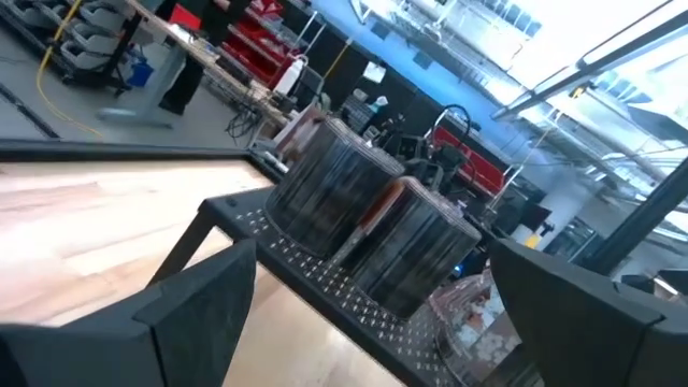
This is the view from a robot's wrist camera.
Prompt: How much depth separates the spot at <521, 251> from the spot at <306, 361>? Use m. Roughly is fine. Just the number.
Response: 0.29

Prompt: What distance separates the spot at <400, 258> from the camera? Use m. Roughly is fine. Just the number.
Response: 0.27

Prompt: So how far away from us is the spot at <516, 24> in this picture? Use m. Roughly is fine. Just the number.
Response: 3.90

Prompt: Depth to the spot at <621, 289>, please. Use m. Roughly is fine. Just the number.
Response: 0.07

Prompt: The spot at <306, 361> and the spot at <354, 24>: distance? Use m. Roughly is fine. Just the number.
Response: 4.70

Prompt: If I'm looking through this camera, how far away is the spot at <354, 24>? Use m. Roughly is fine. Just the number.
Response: 4.42

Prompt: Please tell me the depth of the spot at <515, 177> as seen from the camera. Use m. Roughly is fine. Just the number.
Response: 4.08

